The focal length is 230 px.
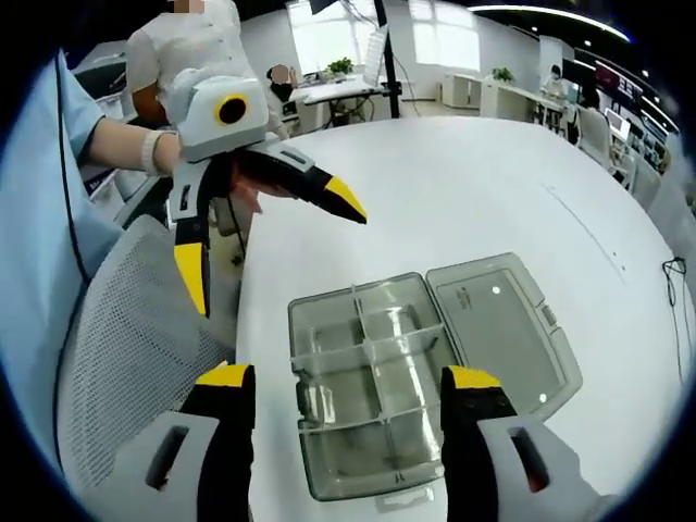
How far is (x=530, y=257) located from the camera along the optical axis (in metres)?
0.228

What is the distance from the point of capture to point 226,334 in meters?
0.238

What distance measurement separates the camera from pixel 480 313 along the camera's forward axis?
173mm

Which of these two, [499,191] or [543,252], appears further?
[499,191]

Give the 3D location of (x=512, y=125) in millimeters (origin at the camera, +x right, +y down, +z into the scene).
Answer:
(627, -538, 588)

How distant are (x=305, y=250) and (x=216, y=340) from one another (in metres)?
0.158

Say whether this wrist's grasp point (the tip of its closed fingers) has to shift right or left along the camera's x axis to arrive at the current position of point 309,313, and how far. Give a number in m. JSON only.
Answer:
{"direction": "left", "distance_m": 0.038}

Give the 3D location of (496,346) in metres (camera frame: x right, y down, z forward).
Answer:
(0.120, 0.066, 0.152)

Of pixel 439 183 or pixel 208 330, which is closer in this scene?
pixel 208 330

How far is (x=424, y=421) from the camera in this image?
14.6 cm

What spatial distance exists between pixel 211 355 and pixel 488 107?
397.6 centimetres

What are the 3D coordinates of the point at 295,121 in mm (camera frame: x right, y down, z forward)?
(-901, -2434, 3243)

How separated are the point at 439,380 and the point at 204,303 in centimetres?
18.7

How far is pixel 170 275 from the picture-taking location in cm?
19.6

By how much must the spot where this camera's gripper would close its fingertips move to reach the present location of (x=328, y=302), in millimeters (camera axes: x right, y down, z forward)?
(-21, -31, 68)

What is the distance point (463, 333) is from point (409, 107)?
4.253 m

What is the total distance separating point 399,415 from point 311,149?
0.577m

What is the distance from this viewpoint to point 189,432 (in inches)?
2.50

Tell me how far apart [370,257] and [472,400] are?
196mm

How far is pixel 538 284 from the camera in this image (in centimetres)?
20.3

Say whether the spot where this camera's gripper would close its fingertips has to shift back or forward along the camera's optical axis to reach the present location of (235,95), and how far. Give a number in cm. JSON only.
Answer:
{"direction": "back", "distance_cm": 2.0}

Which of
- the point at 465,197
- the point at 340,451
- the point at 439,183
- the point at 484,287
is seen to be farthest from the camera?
the point at 439,183

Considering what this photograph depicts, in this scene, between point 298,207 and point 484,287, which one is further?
point 298,207

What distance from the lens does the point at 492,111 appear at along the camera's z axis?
2.335m

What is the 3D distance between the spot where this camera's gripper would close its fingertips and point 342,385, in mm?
67

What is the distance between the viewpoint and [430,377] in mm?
170

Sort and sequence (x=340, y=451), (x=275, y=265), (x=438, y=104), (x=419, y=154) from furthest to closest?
(x=438, y=104), (x=419, y=154), (x=275, y=265), (x=340, y=451)
